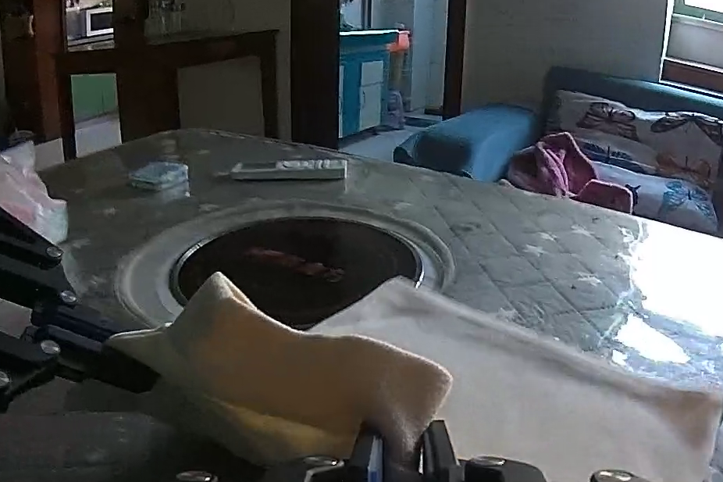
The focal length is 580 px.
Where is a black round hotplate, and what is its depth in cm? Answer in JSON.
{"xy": [303, 269], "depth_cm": 54.2}
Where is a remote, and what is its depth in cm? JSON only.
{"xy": [290, 167], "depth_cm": 77.2}
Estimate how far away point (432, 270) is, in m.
0.550
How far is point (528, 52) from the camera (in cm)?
205.8
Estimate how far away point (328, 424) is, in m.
0.170
